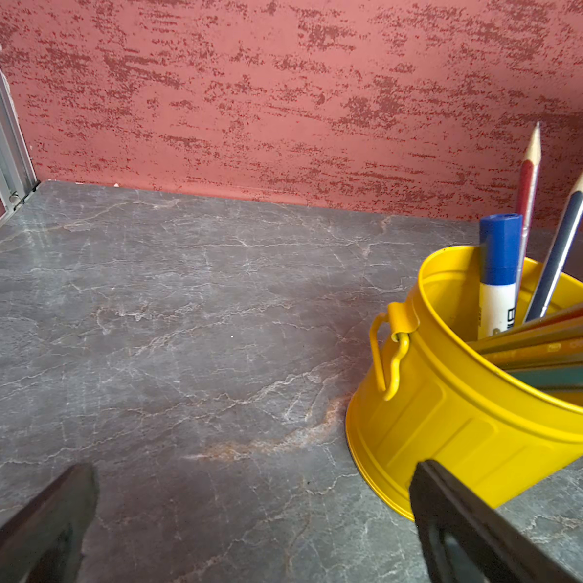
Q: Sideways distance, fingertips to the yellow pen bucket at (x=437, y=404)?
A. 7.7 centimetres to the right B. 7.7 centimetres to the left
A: A
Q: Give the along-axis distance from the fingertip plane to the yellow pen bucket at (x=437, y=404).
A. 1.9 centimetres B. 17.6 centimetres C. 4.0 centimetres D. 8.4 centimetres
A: C
